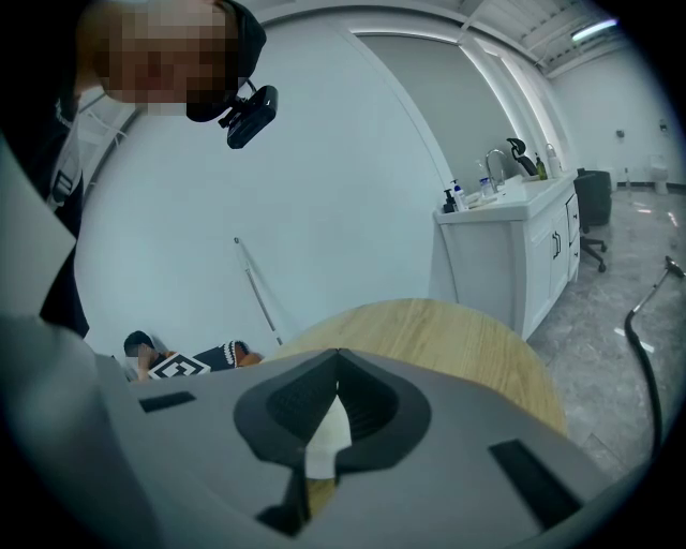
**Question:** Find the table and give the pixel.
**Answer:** column 450, row 332

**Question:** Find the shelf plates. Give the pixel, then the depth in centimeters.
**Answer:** No shelf plates in view

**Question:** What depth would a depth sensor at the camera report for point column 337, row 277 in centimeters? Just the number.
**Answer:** 80.5

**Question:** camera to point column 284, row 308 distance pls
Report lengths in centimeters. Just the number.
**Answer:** 81.8

